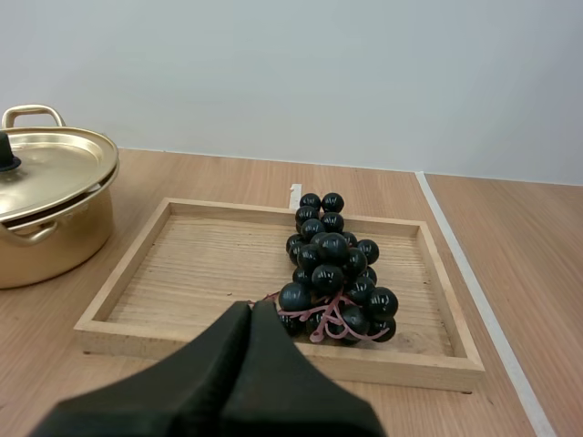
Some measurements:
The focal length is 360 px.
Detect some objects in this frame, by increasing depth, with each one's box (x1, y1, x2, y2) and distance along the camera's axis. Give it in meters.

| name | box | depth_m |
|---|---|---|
| black grape bunch | [268, 193, 398, 345] | 0.229 |
| gold metal pot | [0, 105, 119, 289] | 0.250 |
| wooden tray | [76, 198, 484, 391] | 0.305 |

